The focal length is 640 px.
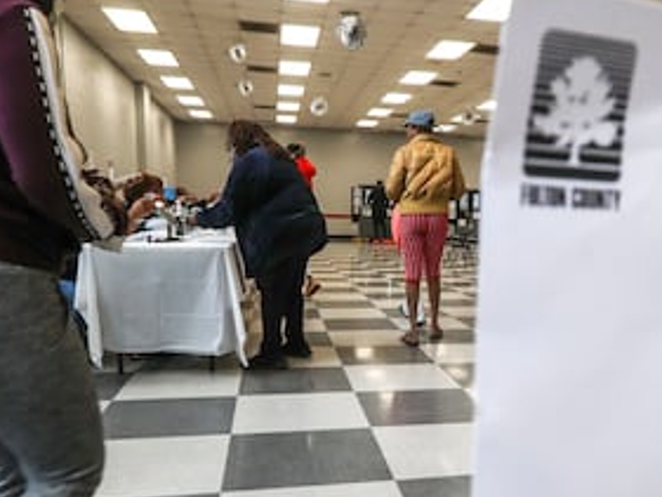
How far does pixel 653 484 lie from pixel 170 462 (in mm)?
1843

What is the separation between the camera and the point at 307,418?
2.36 metres

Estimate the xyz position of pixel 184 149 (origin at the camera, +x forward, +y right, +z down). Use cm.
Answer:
(1651, -325, -222)

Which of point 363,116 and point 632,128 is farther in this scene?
point 363,116

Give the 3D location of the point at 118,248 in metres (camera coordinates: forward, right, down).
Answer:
(1.22, -0.36, 0.01)

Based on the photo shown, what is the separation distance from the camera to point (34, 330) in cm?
91

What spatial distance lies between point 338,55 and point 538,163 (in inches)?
367

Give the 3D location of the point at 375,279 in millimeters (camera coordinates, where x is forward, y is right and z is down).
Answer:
(7018, 524, 348)

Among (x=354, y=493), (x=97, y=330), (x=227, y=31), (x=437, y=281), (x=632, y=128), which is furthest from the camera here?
(x=227, y=31)

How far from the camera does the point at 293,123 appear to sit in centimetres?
1630

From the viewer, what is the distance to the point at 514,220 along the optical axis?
0.31 m

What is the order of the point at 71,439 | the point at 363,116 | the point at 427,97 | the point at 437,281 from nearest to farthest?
1. the point at 71,439
2. the point at 437,281
3. the point at 427,97
4. the point at 363,116

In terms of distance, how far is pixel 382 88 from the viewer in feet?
36.8

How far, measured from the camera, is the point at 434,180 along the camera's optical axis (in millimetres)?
3260

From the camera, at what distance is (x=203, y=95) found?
42.2 feet

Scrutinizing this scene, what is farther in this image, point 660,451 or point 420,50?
point 420,50

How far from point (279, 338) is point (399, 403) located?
0.87 m

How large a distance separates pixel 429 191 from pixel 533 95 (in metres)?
3.02

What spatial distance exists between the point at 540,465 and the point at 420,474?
159 centimetres

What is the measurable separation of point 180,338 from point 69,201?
2203 millimetres

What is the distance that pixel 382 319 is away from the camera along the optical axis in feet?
14.5

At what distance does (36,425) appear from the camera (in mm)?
922

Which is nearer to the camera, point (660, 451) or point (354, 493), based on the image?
point (660, 451)
